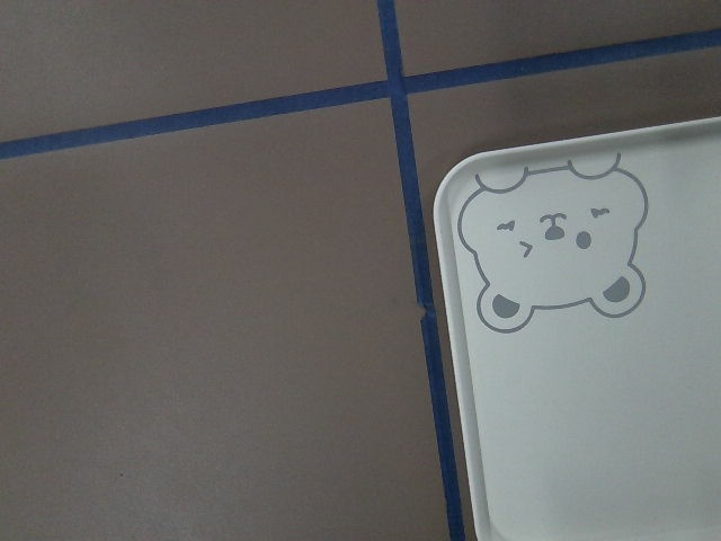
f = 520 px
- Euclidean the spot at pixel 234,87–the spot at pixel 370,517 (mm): 284
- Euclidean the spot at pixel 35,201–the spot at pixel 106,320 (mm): 85
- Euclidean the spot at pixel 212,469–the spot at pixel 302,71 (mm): 257
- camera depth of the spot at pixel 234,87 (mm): 311
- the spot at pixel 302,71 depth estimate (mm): 309
